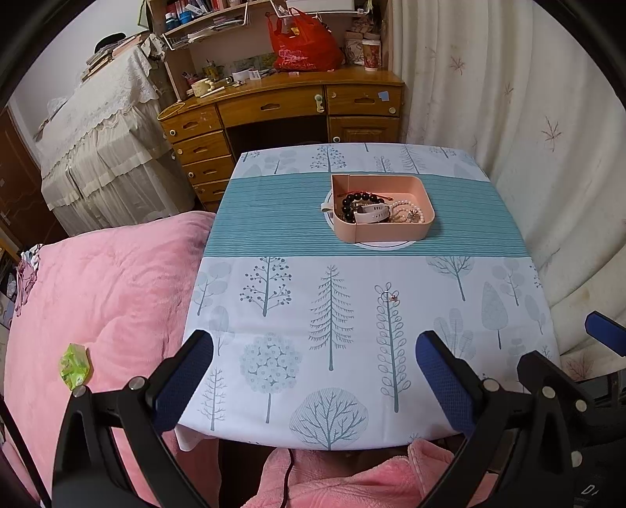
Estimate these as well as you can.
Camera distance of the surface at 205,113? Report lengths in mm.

890 mm

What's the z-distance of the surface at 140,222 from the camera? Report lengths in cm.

133.6 cm

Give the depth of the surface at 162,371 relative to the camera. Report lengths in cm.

7.2 cm

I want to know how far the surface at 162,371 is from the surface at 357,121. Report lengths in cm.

114.4 cm

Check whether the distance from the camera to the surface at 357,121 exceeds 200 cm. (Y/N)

N

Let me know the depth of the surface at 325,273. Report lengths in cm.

38.1 cm

